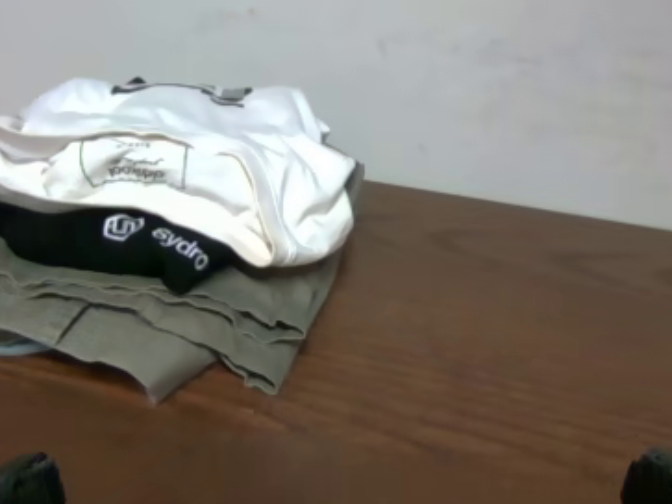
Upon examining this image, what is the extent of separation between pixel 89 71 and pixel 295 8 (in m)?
0.217

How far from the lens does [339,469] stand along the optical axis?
29.6cm

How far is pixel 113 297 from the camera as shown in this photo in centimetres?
32.9

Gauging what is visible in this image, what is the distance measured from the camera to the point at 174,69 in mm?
589

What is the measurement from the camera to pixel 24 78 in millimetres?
614

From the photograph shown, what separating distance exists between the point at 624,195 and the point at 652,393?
27.4 cm

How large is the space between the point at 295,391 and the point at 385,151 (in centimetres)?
32.5

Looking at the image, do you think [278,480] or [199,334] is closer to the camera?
[278,480]

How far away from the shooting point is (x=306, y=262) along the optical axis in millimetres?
374

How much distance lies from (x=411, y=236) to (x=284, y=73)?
201 mm

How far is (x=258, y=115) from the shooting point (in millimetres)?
423

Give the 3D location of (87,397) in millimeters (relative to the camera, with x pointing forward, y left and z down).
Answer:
(317, 131, 77)

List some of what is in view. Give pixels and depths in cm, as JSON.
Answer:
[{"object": "plain off-white wall", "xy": [528, 63], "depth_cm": 54.6}, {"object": "cream-white knit", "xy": [186, 169], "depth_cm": 34.6}]

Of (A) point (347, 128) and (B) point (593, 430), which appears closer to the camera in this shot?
(B) point (593, 430)

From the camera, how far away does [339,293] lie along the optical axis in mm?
435

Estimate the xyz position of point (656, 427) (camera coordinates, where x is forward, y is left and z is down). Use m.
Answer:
(0.353, -0.193, 0.105)

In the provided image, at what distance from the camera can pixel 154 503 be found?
0.876ft

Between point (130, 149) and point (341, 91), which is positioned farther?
point (341, 91)
